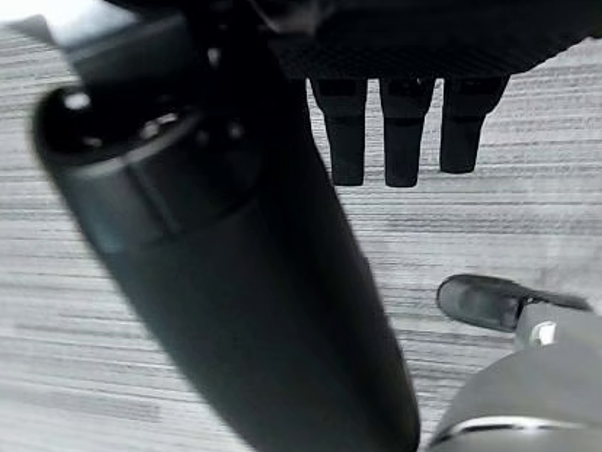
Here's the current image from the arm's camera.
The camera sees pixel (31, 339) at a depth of 83.5 cm.
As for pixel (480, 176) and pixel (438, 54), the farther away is pixel (480, 176).
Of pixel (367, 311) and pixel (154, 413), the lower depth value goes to pixel (367, 311).
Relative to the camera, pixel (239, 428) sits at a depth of 8.7 cm.
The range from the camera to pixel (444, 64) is 6.9 cm.
